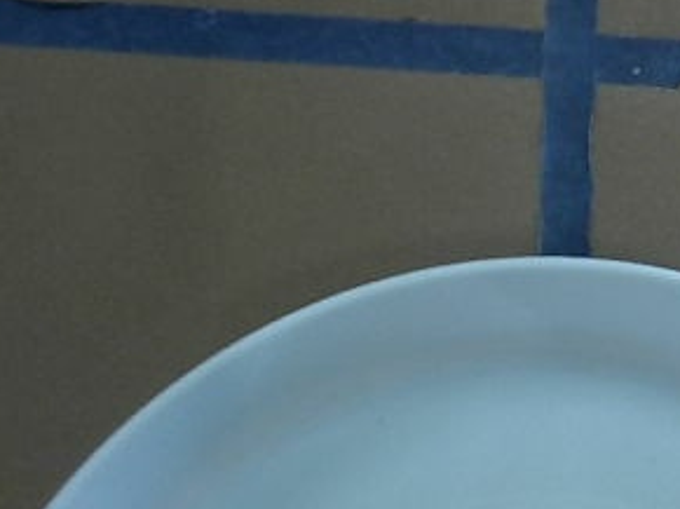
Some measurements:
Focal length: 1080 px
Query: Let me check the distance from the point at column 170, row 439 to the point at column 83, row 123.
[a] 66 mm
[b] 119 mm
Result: [a] 66 mm
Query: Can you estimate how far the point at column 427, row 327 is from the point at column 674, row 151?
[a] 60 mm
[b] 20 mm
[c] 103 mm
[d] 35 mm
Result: [a] 60 mm
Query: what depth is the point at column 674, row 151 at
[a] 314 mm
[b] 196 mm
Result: [b] 196 mm
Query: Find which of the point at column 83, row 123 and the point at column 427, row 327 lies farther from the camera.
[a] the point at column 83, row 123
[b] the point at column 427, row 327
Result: [a] the point at column 83, row 123
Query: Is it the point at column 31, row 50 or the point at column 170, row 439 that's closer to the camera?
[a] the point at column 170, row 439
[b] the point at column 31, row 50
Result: [a] the point at column 170, row 439
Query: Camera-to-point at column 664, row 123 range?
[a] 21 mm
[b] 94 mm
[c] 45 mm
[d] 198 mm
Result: [d] 198 mm
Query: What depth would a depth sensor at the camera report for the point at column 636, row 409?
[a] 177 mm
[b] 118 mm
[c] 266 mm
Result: [a] 177 mm
